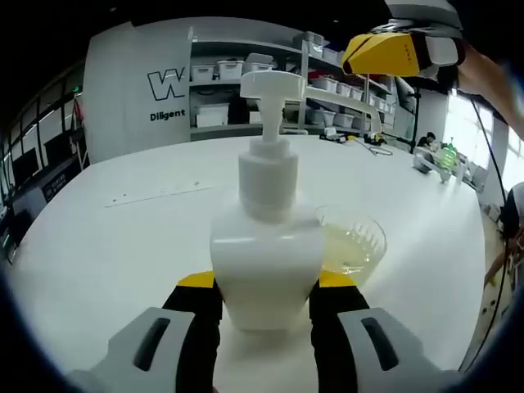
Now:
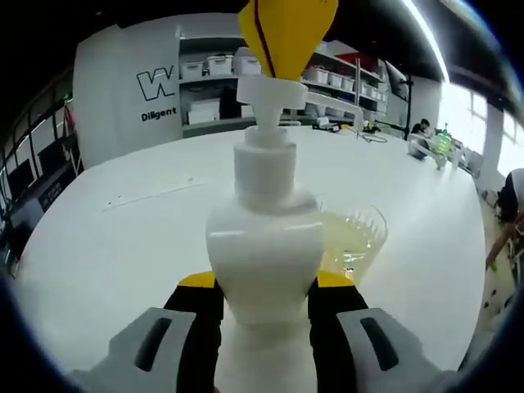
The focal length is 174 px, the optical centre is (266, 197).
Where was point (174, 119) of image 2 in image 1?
[183, 121]
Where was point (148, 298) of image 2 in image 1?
[149, 296]
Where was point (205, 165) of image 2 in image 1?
[212, 170]
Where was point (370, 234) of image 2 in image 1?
[369, 248]
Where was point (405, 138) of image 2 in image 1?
[411, 152]
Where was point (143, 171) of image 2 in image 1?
[150, 171]
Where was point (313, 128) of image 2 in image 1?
[320, 138]
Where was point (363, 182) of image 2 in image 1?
[366, 195]
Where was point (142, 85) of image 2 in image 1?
[153, 85]
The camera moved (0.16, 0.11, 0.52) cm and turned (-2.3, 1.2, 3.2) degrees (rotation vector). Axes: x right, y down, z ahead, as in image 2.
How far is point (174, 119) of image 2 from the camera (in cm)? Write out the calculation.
Same point in image 1: (183, 121)
Lens distortion: too large to triangulate
Depth by eye ≈ 202.5 cm
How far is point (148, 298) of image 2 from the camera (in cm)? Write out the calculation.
Same point in image 1: (149, 296)
Lens distortion: too large to triangulate
Depth by eye ≈ 14.1 cm
